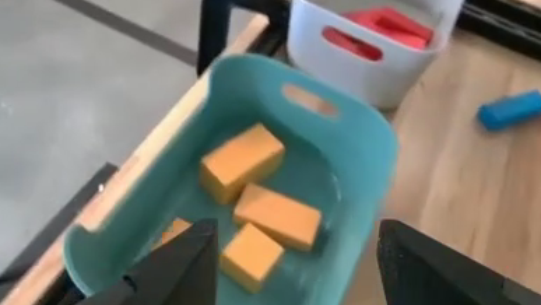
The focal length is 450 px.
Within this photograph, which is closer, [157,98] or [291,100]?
[291,100]

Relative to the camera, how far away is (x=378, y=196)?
28.2 centimetres

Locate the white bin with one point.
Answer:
(382, 6)

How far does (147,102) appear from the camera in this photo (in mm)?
1484

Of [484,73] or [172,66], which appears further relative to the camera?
[172,66]

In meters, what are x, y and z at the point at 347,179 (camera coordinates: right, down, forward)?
(0.061, 0.022, 0.359)

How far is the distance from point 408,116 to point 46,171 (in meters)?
1.147

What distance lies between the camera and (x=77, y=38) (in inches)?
63.67

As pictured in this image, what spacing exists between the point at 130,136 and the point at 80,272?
1213 millimetres

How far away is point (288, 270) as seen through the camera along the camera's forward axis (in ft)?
1.053

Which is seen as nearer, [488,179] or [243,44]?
[488,179]

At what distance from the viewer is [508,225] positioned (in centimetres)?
37.8

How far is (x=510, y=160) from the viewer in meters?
0.424

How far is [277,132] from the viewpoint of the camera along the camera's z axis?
375mm

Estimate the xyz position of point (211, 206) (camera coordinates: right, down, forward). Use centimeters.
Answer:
(-4.5, 4.1, 34.3)

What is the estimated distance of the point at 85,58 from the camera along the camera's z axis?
1.566m

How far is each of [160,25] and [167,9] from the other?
0.361 feet

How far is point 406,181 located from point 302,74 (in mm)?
137
